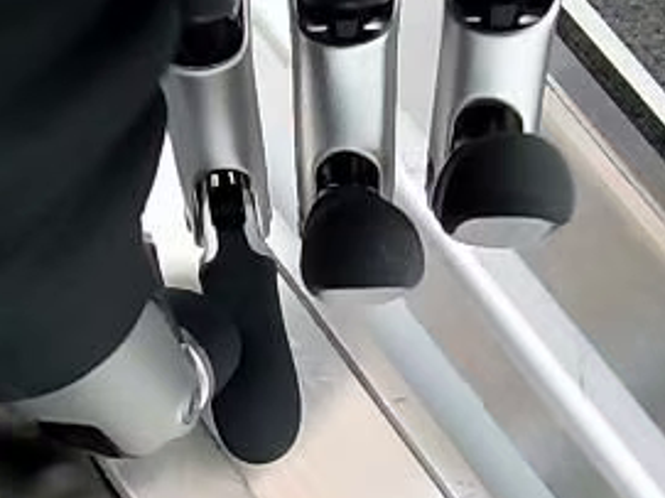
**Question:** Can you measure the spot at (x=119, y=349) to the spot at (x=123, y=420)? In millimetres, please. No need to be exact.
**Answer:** 13 mm.

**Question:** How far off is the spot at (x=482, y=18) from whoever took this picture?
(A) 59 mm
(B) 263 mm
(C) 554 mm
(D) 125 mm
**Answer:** D

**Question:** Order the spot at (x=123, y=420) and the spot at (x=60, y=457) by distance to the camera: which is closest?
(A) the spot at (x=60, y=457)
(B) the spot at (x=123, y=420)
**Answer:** B

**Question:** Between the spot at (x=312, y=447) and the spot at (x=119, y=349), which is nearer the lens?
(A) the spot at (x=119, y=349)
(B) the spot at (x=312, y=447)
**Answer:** A

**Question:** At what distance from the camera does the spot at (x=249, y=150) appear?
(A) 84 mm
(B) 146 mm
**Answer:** B

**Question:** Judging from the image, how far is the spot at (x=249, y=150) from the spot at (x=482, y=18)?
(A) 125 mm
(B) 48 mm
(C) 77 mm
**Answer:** B

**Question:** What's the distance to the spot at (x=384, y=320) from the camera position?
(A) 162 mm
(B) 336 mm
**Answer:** A

